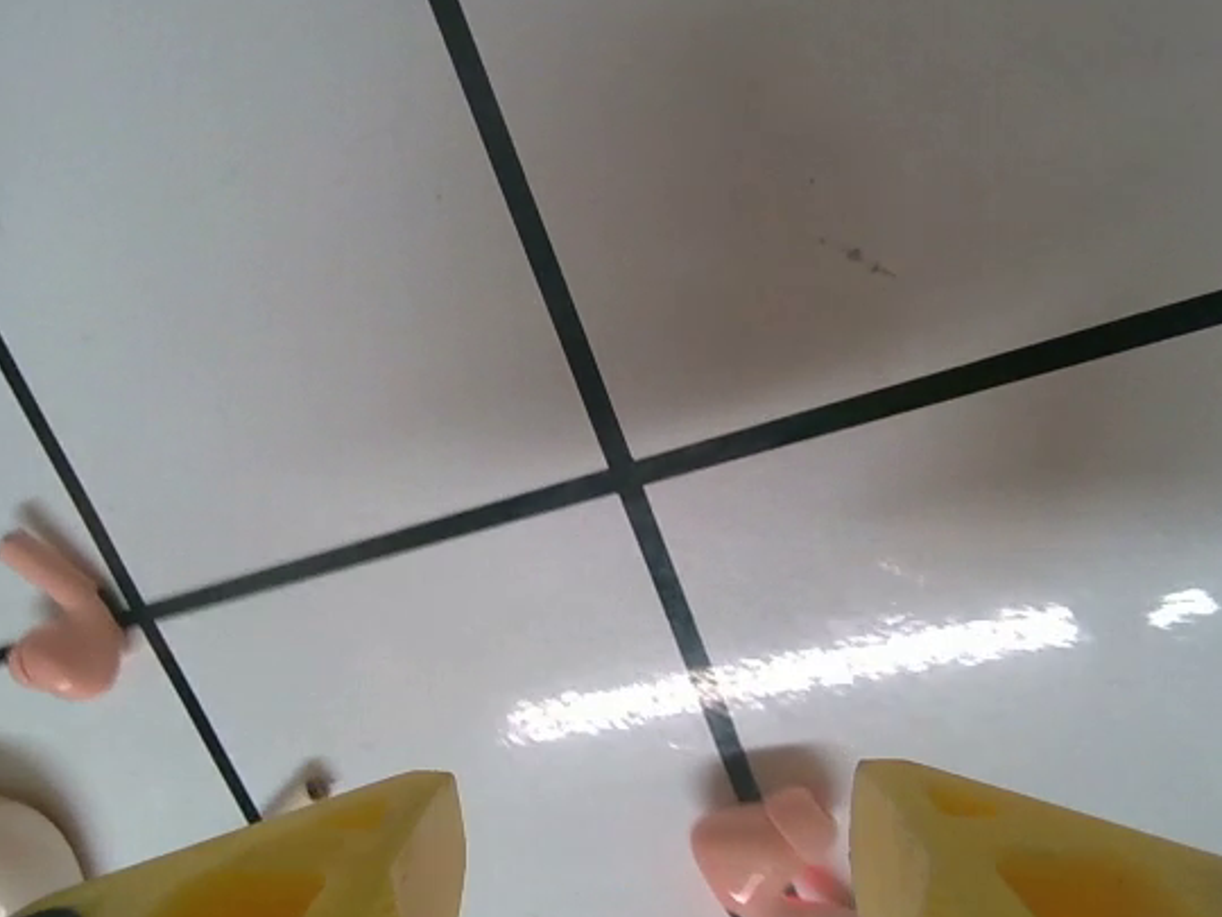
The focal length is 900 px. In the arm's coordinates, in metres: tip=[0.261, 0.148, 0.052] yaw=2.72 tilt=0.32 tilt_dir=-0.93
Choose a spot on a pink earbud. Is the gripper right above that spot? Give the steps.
Pink earbud: pixel (69, 657)
Going straight down, the gripper lands at: (734, 625)
Gap right in the image ≈ -0.117 m
Gap up in the image ≈ -0.014 m
Image right, in the arm's axes = (cos(yaw), sin(yaw)) = (cos(2.72), sin(2.72)) = (-0.912, 0.409)
Image up, in the arm's axes = (-sin(yaw), cos(yaw)) = (-0.409, -0.912)
Move = gap right × image right + gap up × image up = -0.117 × (-0.912, 0.409) + (-0.014) × (-0.409, -0.912) = (0.112, -0.035) m
New position = tip + move = (0.261, 0.148) + (0.112, -0.035) = (0.373, 0.113) m
Distance to move = √(0.112² + (-0.035)²) = 0.117 m
Lined up (within 0.02 m)? 0.117 ≥ 0.02, so no
